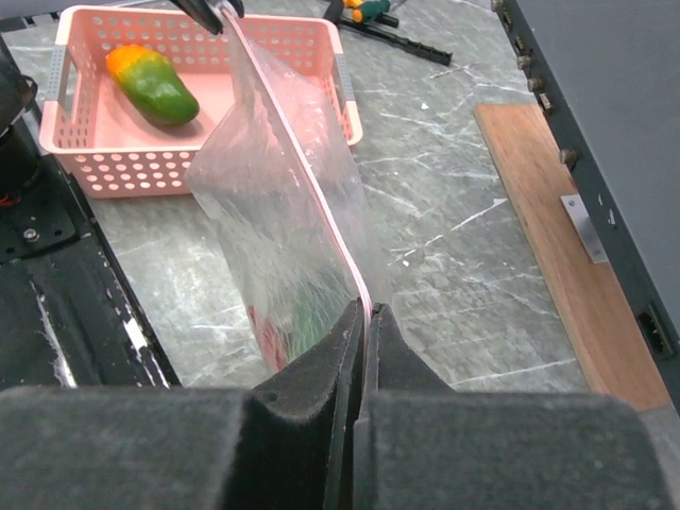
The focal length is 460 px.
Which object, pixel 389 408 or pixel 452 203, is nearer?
pixel 389 408

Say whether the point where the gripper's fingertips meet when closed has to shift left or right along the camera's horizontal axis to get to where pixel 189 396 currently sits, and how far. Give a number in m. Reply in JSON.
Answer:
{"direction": "left", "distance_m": 0.020}

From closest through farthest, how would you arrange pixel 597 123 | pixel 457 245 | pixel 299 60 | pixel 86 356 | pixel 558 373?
pixel 597 123, pixel 86 356, pixel 558 373, pixel 457 245, pixel 299 60

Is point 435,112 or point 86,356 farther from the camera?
point 435,112

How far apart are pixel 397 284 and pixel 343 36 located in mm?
415

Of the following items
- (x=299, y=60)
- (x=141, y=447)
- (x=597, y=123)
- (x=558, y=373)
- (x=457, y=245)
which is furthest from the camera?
(x=299, y=60)

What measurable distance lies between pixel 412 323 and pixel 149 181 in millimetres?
307

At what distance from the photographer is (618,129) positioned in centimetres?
28.3

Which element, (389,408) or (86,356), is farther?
(86,356)

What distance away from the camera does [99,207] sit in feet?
1.643

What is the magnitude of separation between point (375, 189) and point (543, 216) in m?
0.215

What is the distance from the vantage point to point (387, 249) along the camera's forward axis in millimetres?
519

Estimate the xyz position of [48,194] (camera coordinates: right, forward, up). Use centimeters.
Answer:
(-29.1, 49.0, 6.0)

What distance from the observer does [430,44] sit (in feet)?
2.345

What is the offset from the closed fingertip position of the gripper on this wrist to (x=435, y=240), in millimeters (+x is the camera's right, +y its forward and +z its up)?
(103, 384, 35)

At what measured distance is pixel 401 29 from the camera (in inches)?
28.45

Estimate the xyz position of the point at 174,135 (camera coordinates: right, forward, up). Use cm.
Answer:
(-19.1, 55.7, 14.0)

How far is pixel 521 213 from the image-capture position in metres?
0.560

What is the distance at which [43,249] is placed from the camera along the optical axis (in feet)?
1.519

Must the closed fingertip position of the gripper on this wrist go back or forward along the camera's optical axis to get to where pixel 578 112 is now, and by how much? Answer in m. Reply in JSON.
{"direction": "forward", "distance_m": 0.145}

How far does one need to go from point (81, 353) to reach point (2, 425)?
447 mm

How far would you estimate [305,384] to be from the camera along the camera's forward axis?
81 mm

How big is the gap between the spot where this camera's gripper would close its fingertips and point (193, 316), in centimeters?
34.3

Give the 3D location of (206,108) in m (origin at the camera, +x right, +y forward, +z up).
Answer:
(-0.162, 0.584, 0.180)

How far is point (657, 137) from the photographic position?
0.275 meters

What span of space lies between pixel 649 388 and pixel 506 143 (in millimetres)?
349

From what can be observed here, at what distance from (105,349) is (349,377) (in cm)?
40.9
